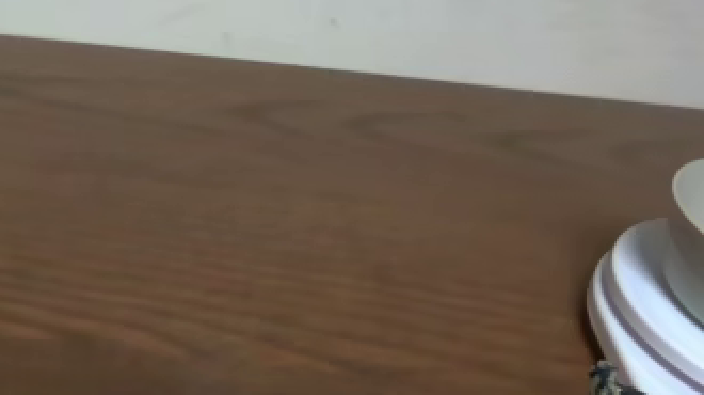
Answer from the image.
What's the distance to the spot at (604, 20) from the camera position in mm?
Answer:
about 605 millimeters
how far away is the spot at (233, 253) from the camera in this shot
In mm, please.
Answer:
about 379 millimeters
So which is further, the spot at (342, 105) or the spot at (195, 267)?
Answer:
the spot at (342, 105)
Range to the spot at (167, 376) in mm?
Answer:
about 300 millimeters
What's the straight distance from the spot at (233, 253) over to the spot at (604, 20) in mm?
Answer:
about 399 millimeters
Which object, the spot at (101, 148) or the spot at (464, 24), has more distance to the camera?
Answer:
the spot at (464, 24)
